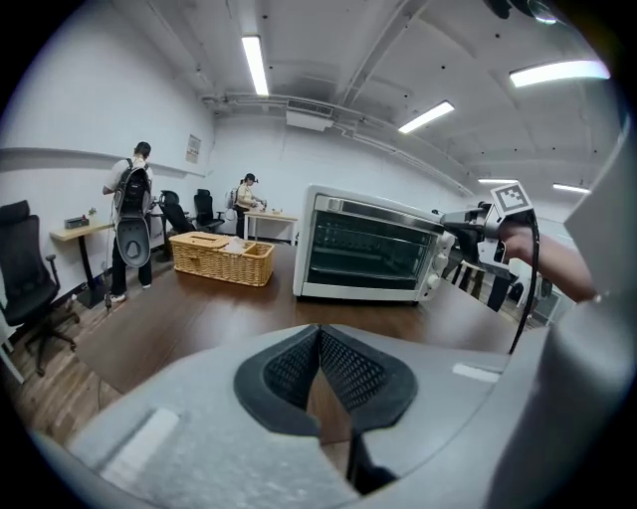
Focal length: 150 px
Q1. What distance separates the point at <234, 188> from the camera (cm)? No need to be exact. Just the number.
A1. 288

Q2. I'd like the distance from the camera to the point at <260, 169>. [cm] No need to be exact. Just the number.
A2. 306

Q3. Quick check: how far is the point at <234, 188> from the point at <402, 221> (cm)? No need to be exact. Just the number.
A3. 351

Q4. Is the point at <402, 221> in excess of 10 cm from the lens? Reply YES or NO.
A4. YES

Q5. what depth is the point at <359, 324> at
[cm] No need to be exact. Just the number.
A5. 31

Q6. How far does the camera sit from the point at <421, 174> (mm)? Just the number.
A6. 3460

